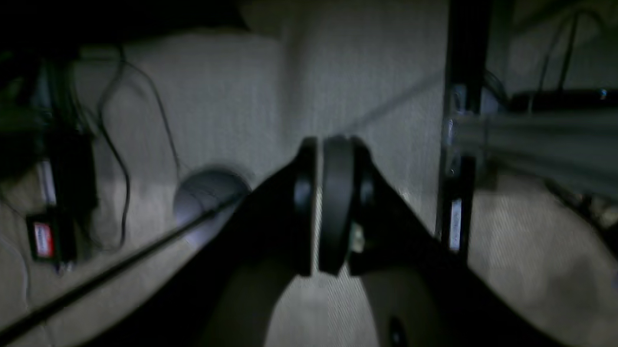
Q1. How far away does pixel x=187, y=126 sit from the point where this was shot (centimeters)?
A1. 48.2 centimeters.

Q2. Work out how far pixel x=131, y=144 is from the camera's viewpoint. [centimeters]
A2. 48.5 centimeters.

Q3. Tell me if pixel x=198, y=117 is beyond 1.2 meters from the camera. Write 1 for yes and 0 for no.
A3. 0

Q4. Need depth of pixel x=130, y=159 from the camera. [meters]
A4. 0.489 meters.

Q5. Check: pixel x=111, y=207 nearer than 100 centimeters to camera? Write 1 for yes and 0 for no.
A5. 1

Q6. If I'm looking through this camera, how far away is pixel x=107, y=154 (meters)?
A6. 0.493 meters.

